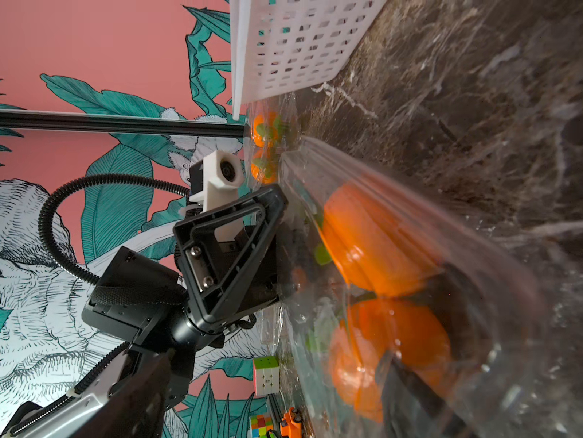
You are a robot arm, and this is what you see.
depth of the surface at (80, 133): 70.1 centimeters.
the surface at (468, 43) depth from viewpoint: 13.1 centimeters.
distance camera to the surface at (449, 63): 14.1 centimeters.
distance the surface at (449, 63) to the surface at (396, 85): 4.2 centimeters.
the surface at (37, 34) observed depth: 45.1 centimeters.
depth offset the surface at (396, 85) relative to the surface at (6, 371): -39.3 centimeters.
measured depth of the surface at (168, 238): 71.9 centimeters.
